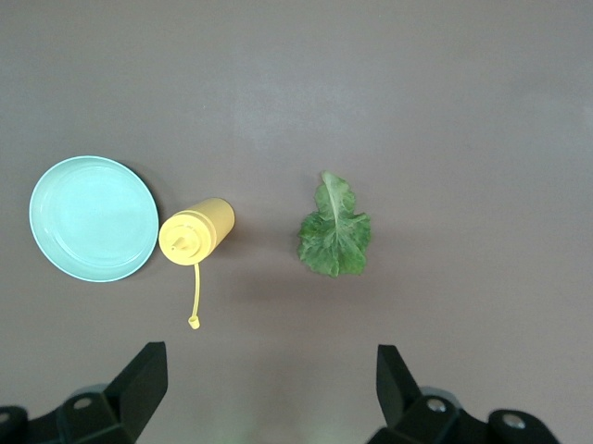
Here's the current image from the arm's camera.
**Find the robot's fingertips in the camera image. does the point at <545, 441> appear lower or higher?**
Lower.

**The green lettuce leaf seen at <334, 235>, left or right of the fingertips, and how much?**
Right by 7.1 cm.

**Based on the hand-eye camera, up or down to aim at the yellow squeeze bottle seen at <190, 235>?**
Up.

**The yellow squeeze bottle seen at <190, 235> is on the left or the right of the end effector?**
Left.

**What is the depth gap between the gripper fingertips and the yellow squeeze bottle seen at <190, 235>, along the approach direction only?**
Approx. 24.9 cm.

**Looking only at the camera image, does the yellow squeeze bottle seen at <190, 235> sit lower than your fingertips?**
No.

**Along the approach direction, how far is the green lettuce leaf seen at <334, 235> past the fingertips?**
Approx. 40.1 cm.

